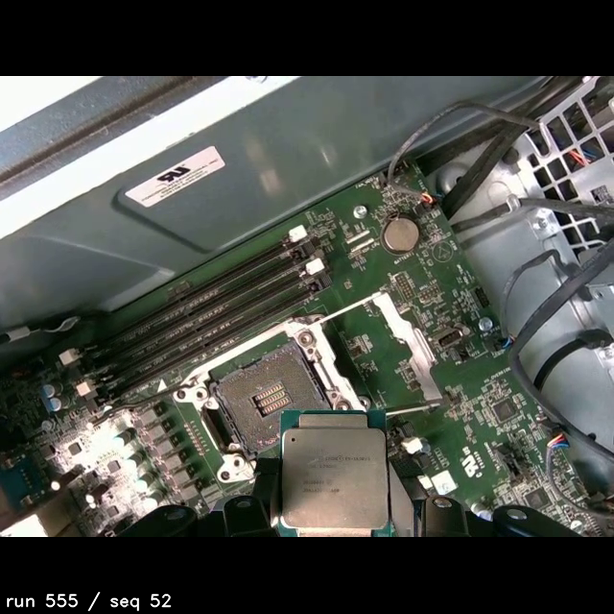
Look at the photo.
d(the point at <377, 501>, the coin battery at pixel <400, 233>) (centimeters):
14.4
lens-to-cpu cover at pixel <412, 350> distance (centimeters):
22.6
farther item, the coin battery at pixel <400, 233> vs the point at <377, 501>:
coin battery at pixel <400, 233>
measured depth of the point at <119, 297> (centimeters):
22.1
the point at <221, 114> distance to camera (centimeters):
7.9
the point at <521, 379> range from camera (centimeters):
21.8
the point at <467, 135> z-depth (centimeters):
24.0
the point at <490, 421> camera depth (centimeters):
22.8
